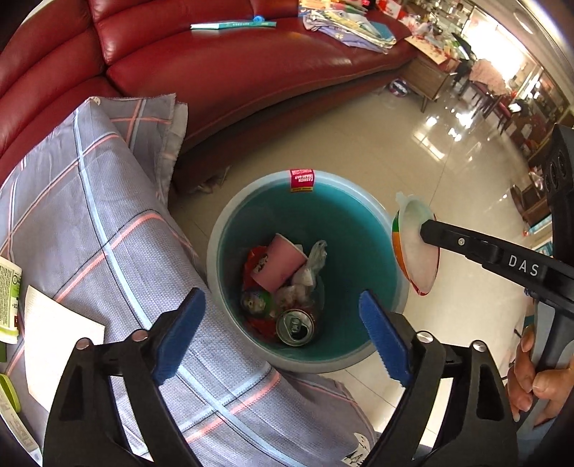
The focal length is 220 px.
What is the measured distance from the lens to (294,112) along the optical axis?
0.649m

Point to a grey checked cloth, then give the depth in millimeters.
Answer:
(107, 223), 150 millimeters

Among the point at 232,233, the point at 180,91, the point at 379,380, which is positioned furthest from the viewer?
the point at 379,380

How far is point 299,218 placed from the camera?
350mm

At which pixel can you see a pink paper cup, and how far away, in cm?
[278, 261], 35.3 cm

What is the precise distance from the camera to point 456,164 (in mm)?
1128

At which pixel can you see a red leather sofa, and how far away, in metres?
(233, 72), 0.406 metres

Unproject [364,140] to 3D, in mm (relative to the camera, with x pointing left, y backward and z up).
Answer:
(-387, -980, 460)

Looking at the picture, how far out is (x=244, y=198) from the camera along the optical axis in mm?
243

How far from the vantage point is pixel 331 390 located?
24.3 cm

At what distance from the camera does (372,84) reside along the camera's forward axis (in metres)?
0.916

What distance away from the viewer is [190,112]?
0.357 m

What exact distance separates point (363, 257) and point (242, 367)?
9.86 inches

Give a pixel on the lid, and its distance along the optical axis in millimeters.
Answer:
(418, 248), 146 millimeters

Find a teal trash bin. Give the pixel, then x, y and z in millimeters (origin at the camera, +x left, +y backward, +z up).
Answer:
(353, 230), at (-100, -321, 5)

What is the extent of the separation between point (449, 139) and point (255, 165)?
5.034 ft

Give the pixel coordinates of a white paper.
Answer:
(53, 341)

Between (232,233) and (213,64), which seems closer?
(232,233)

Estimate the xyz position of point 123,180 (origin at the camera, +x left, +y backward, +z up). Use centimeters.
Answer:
(16.0, -16.8, 5.2)

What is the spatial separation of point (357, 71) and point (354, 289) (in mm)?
811

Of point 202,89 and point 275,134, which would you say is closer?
point 202,89

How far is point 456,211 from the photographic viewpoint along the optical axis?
927 millimetres

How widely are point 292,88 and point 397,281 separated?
0.546 m
